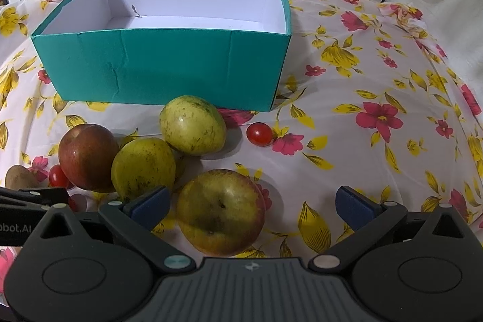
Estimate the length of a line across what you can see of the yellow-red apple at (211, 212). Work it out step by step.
True size ~ 6.7 cm
Opposite edges: (175, 211), (265, 214)
Apparent size = sqrt((265 - 175)**2 + (214 - 211)**2) = 90 px
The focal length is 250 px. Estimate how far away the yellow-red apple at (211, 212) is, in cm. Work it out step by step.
Depth = focal length * true size / apparent size = 250 * 6.7 / 90 = 18.6 cm
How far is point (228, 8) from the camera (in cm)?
39.1
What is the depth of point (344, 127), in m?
0.302
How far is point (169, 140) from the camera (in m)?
0.218
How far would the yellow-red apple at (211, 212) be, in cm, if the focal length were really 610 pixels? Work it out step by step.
Depth = focal length * true size / apparent size = 610 * 6.7 / 90 = 45.4 cm
